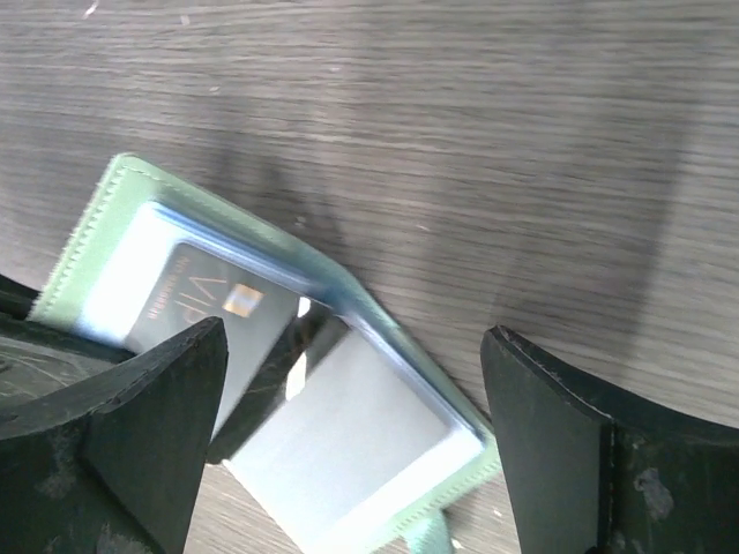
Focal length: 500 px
| point (x=184, y=440) depth (inches) | 4.5 |
| farther item, point (x=217, y=146) vs point (x=240, y=498) | point (x=240, y=498) |
| distance between point (x=121, y=137) and point (x=184, y=440) (inches) | 5.4 |
| point (x=497, y=157)/point (x=290, y=375) closer to camera | point (x=497, y=157) |
| depth of point (x=121, y=137) (inches) | 7.8 |
| point (x=338, y=114) camera range (inches) | 6.1 |
